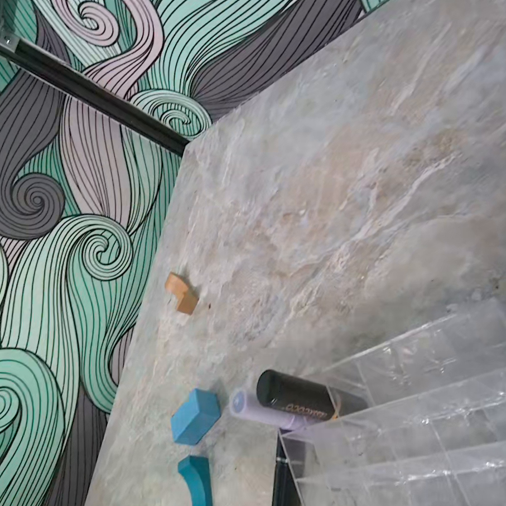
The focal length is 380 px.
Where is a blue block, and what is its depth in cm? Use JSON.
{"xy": [194, 418], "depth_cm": 39.1}
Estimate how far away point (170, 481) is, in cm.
44.5
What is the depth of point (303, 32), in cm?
45.8
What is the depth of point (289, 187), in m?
0.385
